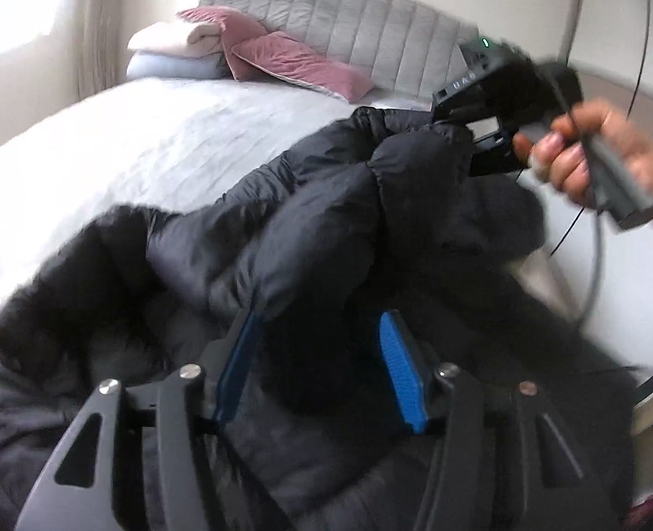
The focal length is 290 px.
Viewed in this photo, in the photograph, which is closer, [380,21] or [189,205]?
[189,205]

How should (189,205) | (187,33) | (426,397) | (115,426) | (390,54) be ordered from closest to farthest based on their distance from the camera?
(115,426) → (426,397) → (189,205) → (187,33) → (390,54)

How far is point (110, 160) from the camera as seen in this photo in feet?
1.577

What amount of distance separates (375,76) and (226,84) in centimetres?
78.5

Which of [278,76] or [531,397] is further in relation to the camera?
[278,76]

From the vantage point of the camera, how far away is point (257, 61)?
3.402 feet

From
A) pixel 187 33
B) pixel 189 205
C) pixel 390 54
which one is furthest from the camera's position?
pixel 390 54

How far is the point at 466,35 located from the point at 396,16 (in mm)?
393

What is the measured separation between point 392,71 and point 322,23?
1.514 feet

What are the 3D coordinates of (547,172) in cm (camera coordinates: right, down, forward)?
(21.6, -8.8, 20.5)

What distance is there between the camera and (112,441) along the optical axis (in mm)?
46

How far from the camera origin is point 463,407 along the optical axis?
6.4 cm

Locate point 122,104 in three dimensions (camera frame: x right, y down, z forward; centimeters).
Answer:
(-75.0, -58.4, 72.2)

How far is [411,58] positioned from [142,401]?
5.465 feet

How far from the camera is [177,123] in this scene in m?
0.651

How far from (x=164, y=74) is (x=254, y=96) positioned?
2.162 feet

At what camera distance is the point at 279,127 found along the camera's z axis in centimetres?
73.4

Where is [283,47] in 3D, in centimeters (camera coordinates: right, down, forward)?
(-19.7, -101.6, 104.4)

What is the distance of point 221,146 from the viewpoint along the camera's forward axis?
602mm

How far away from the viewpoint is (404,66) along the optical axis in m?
1.214

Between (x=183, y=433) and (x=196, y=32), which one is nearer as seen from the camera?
(x=183, y=433)

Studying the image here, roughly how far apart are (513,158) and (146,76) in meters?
1.681

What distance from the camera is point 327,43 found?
116.4cm
